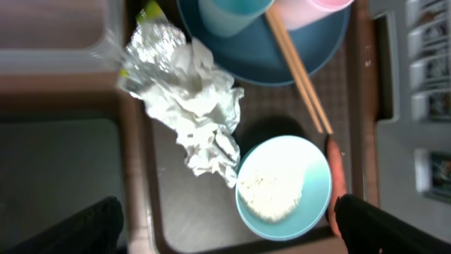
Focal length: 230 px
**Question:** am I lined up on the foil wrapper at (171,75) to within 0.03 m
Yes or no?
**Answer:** No

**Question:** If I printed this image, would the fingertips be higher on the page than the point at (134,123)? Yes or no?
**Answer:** No

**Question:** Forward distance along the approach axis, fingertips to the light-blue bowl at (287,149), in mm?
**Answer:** 171 mm

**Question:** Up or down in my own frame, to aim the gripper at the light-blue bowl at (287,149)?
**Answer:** Down

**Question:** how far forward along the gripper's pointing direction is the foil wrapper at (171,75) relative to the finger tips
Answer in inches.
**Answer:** 6.9 in

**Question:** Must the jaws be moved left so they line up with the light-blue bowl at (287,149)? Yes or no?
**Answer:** No

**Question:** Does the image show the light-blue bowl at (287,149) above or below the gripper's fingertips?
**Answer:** Above

